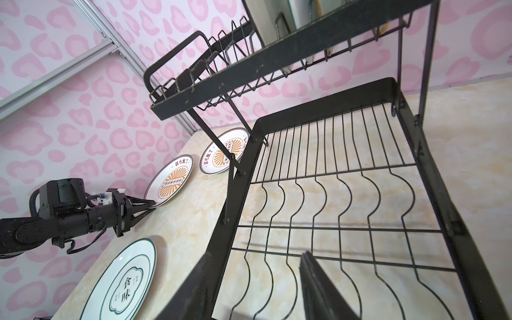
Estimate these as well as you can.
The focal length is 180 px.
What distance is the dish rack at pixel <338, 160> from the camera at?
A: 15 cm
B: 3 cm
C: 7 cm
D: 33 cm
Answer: D: 33 cm
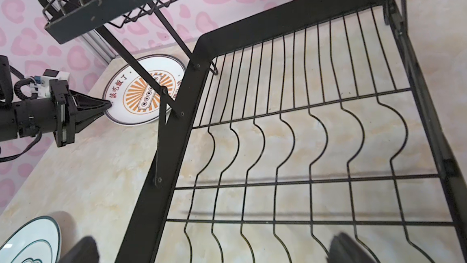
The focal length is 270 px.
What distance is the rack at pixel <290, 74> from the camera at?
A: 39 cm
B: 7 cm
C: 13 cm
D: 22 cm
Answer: A: 39 cm
